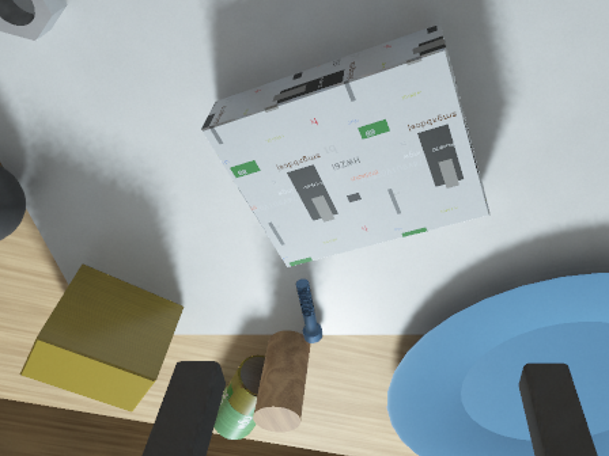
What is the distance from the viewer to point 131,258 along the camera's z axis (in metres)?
0.329

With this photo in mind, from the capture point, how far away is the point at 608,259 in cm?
28.8

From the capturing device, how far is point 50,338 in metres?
0.295

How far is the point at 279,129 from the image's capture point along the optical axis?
231 mm

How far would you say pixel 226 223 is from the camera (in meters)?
0.303

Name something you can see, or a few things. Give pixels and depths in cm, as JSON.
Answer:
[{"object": "box", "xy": [352, 149], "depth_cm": 23.2}, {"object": "cylinder", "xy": [283, 383], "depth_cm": 32.5}, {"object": "bolt", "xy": [309, 311], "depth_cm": 32.9}, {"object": "battery", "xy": [239, 399], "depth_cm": 36.1}, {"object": "nut", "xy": [6, 7], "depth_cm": 23.6}, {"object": "block", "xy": [103, 339], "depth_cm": 30.9}]

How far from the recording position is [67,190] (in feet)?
0.989

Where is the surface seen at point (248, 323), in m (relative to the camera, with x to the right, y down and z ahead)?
(-0.036, 0.063, 0.356)

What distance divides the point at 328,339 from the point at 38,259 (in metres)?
0.182

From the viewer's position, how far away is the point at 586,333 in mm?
322

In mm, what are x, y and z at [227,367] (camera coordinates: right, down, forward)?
(-54, 100, 391)

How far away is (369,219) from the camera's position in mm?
255

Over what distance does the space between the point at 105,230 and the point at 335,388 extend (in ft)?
0.639
